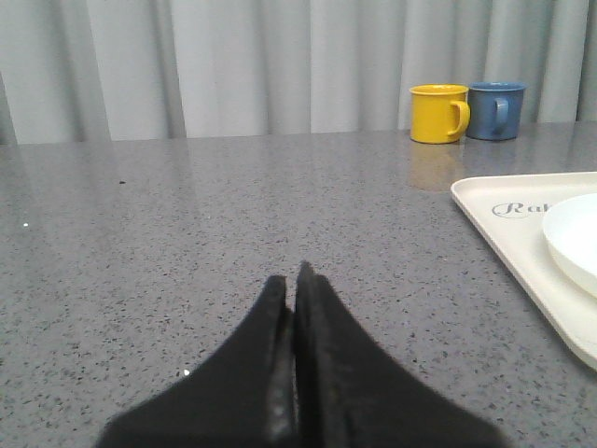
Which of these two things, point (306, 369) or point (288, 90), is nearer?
point (306, 369)

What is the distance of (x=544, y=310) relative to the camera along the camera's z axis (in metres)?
0.250

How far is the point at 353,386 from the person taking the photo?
0.068m

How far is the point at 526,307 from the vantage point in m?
0.266

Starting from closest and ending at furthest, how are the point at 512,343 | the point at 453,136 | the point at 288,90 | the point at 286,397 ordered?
the point at 286,397 → the point at 512,343 → the point at 453,136 → the point at 288,90

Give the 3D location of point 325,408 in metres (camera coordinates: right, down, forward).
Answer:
(0.004, 0.031, 0.069)

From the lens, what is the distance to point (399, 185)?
471 mm

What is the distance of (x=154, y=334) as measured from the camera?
0.261m

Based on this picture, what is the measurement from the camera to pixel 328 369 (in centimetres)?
7.4

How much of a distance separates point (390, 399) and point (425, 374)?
0.172m

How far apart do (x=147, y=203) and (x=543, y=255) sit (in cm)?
35.5

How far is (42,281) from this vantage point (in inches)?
12.80

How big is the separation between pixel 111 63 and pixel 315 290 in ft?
2.216

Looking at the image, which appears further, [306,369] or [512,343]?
[512,343]

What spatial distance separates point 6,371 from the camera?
0.240 metres

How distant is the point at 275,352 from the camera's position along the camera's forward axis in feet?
0.265

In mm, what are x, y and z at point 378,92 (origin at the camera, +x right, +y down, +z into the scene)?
(121, -169, 702)

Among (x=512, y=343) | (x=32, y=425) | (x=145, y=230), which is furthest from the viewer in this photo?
(x=145, y=230)

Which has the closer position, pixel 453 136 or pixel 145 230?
pixel 145 230

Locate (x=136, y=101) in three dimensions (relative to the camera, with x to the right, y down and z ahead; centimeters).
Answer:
(-24.8, -15.6, 70.2)

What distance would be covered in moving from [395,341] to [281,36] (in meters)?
0.541

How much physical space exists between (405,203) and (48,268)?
301 mm

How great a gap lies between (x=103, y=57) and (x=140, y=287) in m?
0.486
